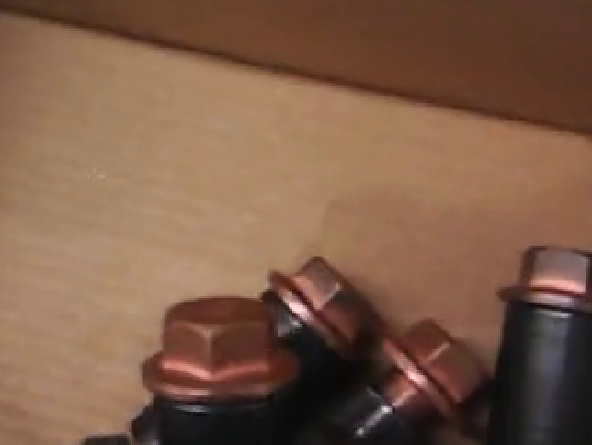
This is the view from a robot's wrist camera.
### What's the distance between the spot at pixel column 412, row 105 and the spot at pixel column 193, row 339? (Unit: cm)
7.1 cm

### Camera-to-spot at pixel column 271, row 216 range? (Unit: cm)
16.1 cm

### How much distance separates the camera from the spot at pixel column 361, row 300? (Unit: cm)
15.2 cm

### Estimate the camera's range to the spot at pixel column 177, row 30. (Unit: cm)
15.6 cm

